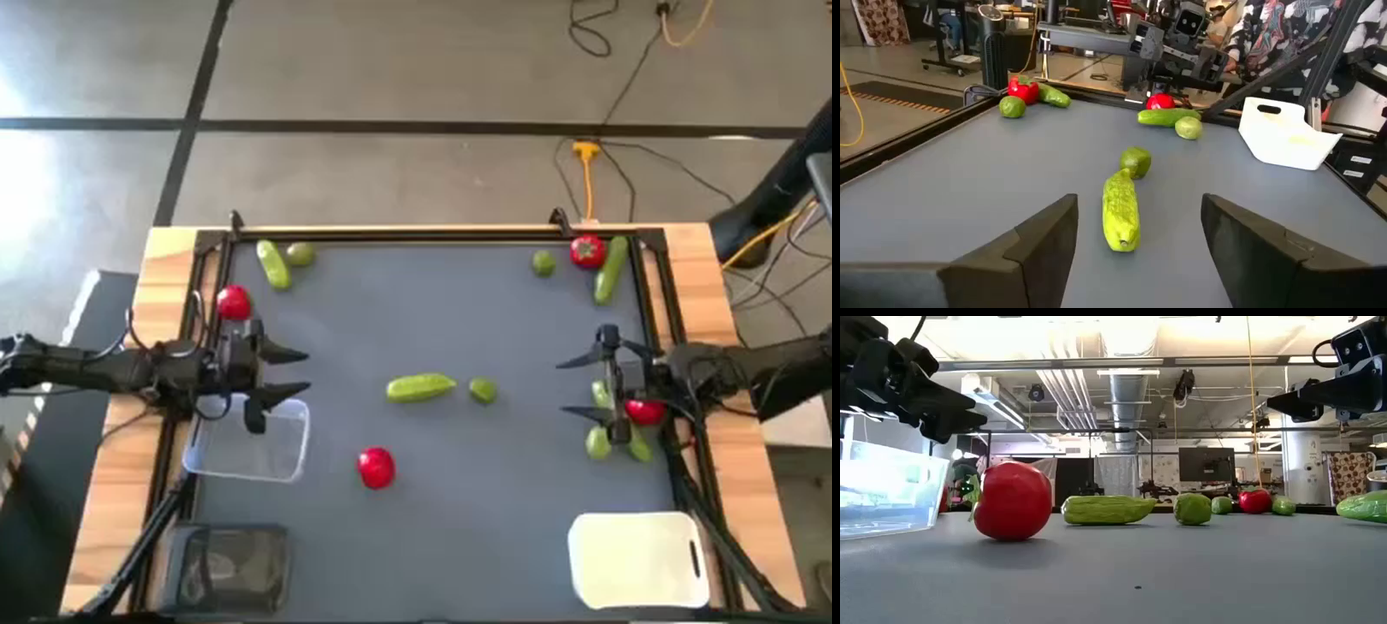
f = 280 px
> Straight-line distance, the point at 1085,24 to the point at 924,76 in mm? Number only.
3697
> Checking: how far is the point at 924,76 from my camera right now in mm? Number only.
3872
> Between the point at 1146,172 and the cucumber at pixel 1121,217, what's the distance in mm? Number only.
164
